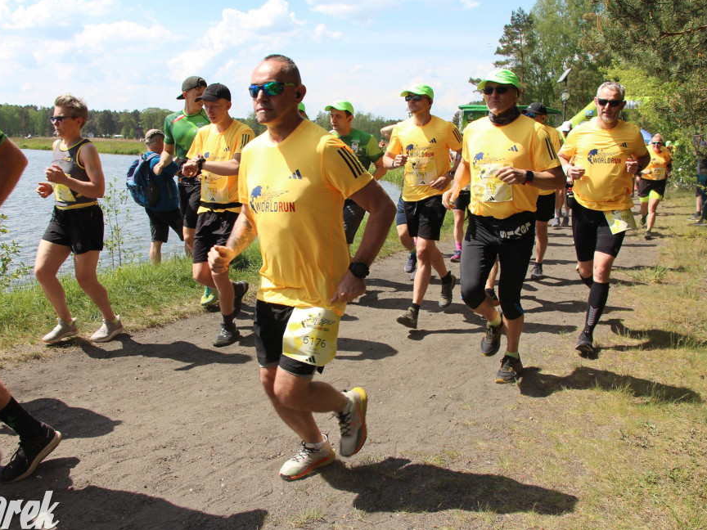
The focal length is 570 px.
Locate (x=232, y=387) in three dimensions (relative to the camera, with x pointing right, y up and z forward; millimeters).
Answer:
(-987, -1000, 4663)

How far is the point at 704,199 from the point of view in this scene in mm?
14237

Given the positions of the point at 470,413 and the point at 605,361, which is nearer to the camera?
the point at 470,413

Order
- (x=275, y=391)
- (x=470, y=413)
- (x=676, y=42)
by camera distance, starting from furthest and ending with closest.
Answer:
(x=676, y=42)
(x=470, y=413)
(x=275, y=391)

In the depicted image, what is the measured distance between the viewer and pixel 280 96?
115 inches

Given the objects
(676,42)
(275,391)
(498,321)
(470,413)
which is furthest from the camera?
(676,42)

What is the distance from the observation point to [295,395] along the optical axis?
295cm

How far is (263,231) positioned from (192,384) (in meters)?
2.31

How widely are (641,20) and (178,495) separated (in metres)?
6.50

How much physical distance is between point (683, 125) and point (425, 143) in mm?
2890

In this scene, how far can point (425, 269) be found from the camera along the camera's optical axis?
610 centimetres

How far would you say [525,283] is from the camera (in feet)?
27.2

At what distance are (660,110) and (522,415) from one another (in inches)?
193

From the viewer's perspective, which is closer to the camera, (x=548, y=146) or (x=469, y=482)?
(x=469, y=482)

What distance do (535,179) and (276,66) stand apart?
2198 millimetres

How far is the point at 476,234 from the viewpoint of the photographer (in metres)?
4.64

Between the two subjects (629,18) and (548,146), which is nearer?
(548,146)

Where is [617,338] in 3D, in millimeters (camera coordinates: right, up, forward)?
(2680, -744, 5850)

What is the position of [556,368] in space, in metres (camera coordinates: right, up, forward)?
(1.78, -0.91, 5.04)

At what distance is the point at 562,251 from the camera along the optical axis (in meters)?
11.0

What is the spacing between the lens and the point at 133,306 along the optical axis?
657 cm

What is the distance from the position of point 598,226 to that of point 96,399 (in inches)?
184

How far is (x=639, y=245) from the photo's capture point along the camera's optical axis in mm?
11454
